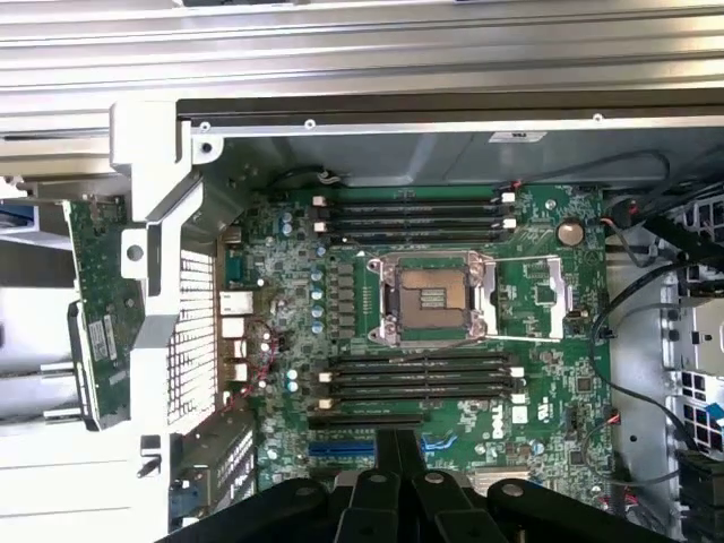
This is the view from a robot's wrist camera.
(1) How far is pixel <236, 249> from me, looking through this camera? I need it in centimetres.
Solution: 35.7 cm
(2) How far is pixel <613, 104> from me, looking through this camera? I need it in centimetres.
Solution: 21.0 cm
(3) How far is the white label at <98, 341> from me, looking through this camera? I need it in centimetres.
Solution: 30.1 cm
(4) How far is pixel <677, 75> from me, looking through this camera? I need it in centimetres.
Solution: 37.5 cm
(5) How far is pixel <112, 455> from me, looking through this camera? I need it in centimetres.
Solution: 37.2 cm
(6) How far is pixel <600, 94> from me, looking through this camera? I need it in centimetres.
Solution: 21.0 cm
